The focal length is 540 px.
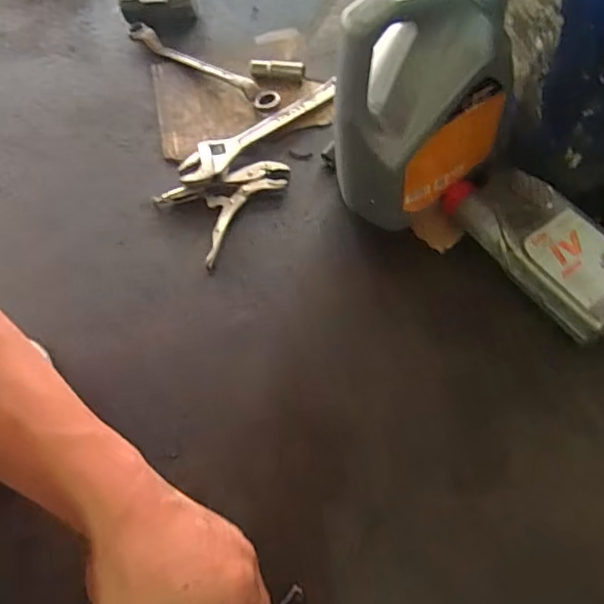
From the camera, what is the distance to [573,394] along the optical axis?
555 mm

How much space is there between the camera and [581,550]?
0.513 metres

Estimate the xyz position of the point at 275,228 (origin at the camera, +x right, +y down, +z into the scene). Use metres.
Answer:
(-0.032, -0.094, 0.690)

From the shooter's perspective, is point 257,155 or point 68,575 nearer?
point 68,575

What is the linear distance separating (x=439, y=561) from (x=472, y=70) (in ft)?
1.536

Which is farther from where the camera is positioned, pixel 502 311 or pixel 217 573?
pixel 502 311

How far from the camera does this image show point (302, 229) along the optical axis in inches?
26.98

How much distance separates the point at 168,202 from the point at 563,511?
578mm

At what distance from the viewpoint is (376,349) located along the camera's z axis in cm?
59.6

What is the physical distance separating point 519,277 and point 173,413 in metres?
0.398

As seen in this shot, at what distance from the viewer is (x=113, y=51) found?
0.869 m

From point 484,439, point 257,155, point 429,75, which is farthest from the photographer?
point 257,155

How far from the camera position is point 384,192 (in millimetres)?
591

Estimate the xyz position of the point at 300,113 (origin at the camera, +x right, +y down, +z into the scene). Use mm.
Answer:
(-2, -264, 752)

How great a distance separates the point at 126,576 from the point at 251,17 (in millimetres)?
830

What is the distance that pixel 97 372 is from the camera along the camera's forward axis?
61.6cm

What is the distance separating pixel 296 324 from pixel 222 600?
0.336m

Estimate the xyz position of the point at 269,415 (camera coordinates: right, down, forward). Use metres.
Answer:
(-0.033, 0.117, 0.576)

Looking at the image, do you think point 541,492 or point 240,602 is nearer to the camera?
point 240,602

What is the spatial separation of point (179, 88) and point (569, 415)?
0.689 m

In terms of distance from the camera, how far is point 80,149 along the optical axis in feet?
2.638

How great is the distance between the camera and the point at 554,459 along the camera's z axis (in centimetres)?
54.3

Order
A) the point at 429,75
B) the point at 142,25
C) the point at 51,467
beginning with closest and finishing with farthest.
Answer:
the point at 51,467
the point at 429,75
the point at 142,25
